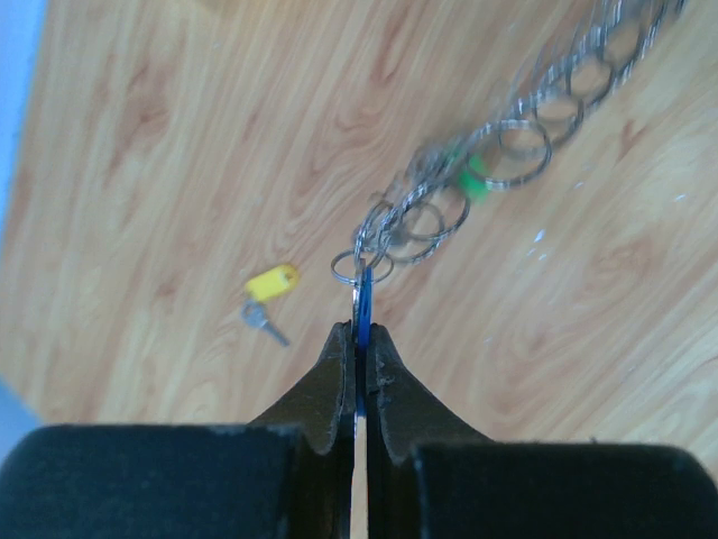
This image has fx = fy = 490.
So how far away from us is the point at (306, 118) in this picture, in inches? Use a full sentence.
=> Looking through the camera, the point at (306, 118) is about 14.4 inches away.
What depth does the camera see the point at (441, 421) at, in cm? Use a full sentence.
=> The estimated depth of the point at (441, 421) from the camera is 7.8 centimetres.
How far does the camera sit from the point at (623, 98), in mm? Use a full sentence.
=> From the viewpoint of this photo, the point at (623, 98) is 274 millimetres away.
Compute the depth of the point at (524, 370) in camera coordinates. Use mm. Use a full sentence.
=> The camera sees the point at (524, 370) at a depth of 328 millimetres.
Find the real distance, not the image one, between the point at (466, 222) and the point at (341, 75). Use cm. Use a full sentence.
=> In the real scene, the point at (466, 222) and the point at (341, 75) are separated by 13.7 centimetres, point to point.
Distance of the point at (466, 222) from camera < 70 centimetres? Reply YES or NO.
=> YES.
